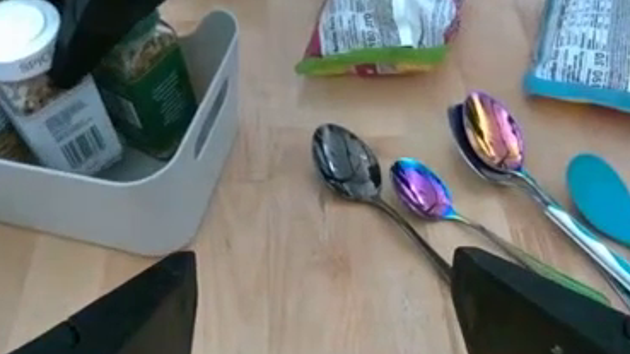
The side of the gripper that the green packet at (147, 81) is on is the left.
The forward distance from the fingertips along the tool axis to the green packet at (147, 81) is 21.6 cm.
